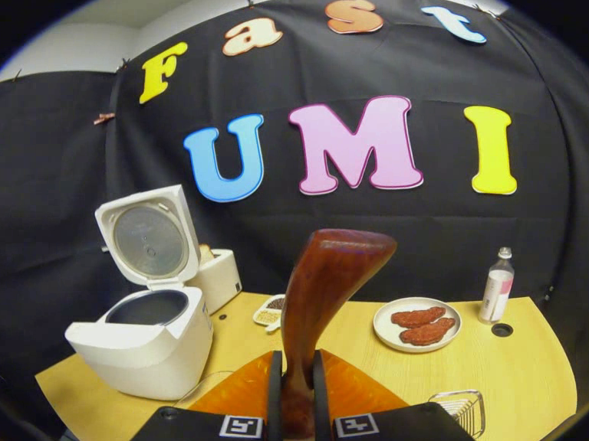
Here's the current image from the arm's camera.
Operator: The spot at (284, 164) or the spot at (210, 403), farther from camera?
Robot: spot at (284, 164)
Operator: which of the spot at (261, 414) and the spot at (241, 297) does the camera see from farther away
Robot: spot at (241, 297)
Operator: distance from the spot at (264, 268) to the spot at (210, 403), in inches?
Robot: 31.1
Operator: Find the depth of the spot at (499, 266). Report lengths in inches.
Robot: 14.6
Operator: If I'm looking through this camera, how far away is the spot at (126, 115), in inches?
Robot: 33.2
Operator: Is the spot at (264, 268) at less than 20 in from the camera?
Robot: No
Operator: How long would a straight line from the spot at (261, 414) to the spot at (241, 297) be, in inches?
Robot: 29.6
